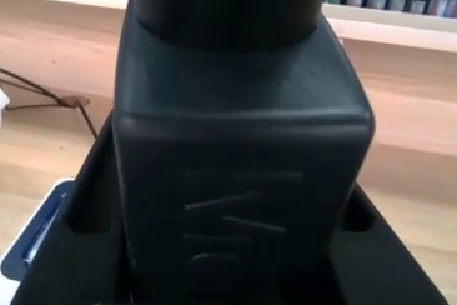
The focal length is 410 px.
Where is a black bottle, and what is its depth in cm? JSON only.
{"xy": [242, 119], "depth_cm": 5.5}
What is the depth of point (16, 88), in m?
0.616
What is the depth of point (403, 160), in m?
0.506
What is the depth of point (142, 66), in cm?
6.2
